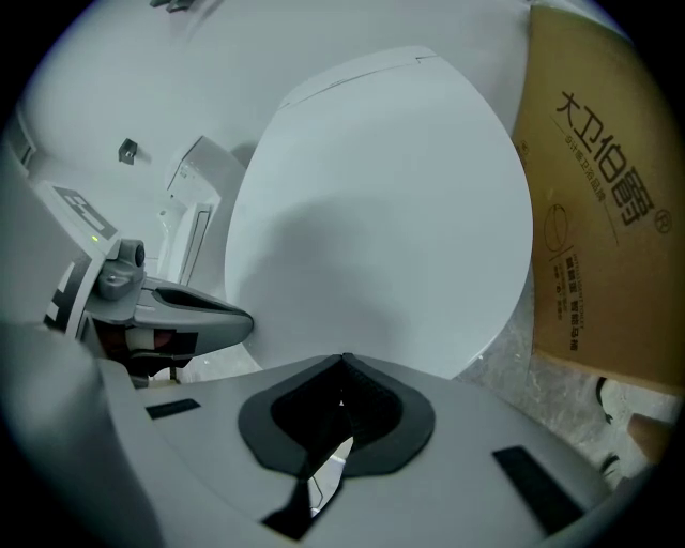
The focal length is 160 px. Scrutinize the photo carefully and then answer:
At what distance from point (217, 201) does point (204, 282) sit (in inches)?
13.45

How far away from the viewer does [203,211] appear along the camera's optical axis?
1.688ft

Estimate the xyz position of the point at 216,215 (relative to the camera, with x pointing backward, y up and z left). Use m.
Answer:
(-0.542, 0.255, 0.521)

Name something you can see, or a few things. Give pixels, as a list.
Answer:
- cardboard box (600, 215)

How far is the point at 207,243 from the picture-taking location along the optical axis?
52.8 cm

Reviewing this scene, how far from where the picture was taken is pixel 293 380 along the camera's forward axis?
0.070 meters

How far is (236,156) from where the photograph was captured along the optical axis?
698mm

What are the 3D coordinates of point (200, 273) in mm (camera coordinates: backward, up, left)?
(-527, 17, 573)

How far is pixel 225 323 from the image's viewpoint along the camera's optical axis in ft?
0.341

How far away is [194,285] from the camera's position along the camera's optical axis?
504mm

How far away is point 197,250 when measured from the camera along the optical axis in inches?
19.46

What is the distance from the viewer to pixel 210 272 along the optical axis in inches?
22.48
